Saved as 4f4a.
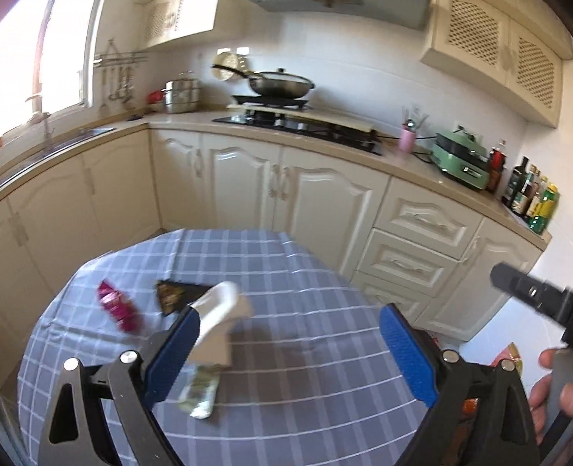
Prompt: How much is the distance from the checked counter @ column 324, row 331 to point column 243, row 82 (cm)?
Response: 153.3 centimeters

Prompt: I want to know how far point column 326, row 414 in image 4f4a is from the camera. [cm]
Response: 18.4 centimeters

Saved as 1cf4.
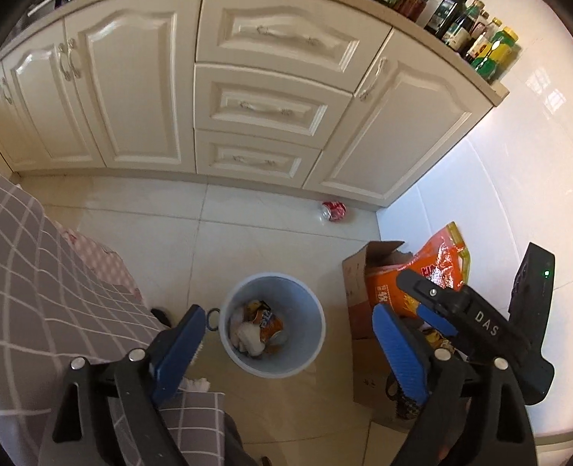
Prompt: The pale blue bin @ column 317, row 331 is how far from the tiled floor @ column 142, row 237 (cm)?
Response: 67.6 centimeters

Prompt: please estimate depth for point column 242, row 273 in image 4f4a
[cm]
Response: 34.1 centimeters

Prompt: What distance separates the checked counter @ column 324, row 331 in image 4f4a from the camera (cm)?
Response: 27.4 centimeters

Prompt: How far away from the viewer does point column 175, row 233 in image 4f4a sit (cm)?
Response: 39.8 centimeters

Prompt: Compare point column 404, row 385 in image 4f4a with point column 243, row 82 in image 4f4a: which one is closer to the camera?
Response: point column 404, row 385 in image 4f4a

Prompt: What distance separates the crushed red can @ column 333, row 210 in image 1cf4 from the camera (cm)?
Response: 95.2 centimeters

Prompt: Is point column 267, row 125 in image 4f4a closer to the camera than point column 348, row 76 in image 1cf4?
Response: no

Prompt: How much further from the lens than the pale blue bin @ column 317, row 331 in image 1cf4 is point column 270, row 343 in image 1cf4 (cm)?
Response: 15.4 centimeters

